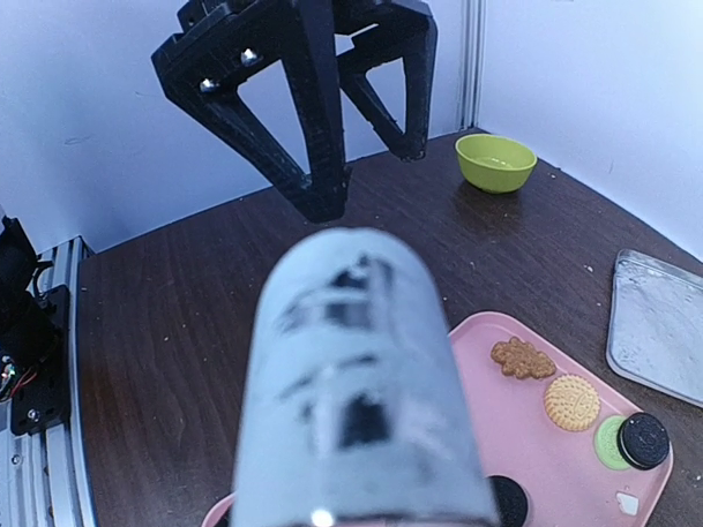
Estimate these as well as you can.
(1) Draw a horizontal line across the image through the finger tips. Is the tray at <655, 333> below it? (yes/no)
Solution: No.
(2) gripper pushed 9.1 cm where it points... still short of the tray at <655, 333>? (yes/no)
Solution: Yes
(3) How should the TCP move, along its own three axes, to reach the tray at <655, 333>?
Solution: Move the gripper 0.311 m to the right, 0.087 m down and 0.188 m forward.
